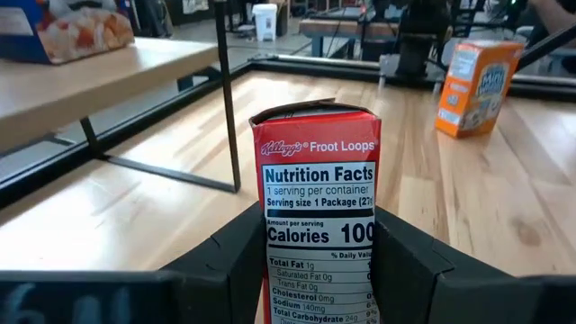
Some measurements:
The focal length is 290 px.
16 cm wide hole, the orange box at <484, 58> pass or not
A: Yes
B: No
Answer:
A
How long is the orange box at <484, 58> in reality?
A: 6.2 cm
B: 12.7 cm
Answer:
B
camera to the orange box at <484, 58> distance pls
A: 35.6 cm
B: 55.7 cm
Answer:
A
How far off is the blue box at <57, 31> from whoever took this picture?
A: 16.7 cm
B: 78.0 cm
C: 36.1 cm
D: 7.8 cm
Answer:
A
